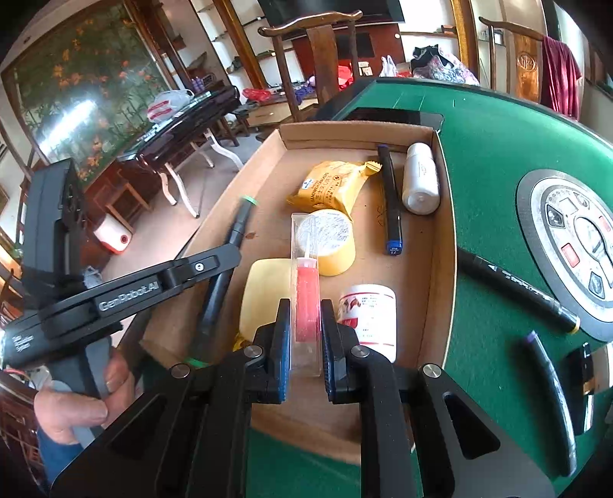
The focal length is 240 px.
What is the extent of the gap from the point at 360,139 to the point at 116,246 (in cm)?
246.0

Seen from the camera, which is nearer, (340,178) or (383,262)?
(383,262)

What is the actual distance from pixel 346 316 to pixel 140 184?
2.68 meters

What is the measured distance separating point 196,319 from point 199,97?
1.72 meters

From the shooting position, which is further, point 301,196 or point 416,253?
point 301,196

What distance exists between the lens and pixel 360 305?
0.404 feet

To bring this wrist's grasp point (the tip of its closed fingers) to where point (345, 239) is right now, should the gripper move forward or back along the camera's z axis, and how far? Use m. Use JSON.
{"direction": "forward", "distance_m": 0.021}

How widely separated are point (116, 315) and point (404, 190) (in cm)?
20.6

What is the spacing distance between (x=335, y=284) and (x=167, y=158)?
1418 mm

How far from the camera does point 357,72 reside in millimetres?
764

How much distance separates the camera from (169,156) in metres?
1.18

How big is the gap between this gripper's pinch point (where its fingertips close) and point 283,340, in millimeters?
44

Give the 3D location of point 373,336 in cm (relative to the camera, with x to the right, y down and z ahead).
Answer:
(3.6, 4.4, 11.3)

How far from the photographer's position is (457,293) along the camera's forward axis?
0.14 metres

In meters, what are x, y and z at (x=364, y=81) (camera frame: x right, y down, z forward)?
(0.151, -0.413, 0.458)

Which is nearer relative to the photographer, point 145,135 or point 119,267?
point 145,135

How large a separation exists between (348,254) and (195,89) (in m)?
3.29

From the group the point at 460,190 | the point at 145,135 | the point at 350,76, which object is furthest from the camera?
the point at 350,76

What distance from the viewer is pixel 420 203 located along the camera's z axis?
6.87 inches

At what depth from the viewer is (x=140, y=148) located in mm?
1058

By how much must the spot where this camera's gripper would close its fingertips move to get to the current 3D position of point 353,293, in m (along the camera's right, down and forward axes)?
(0.027, -0.012, 0.001)

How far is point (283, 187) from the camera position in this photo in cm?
25.3

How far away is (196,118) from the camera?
3.933ft

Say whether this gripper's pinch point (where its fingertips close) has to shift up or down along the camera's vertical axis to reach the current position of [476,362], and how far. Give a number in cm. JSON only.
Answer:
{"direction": "down", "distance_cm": 3.6}

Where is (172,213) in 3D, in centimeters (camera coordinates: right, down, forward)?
(-115.6, -31.9, 184.3)

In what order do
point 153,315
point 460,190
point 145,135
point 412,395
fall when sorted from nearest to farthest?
point 412,395 → point 153,315 → point 460,190 → point 145,135

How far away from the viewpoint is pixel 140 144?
3.630ft
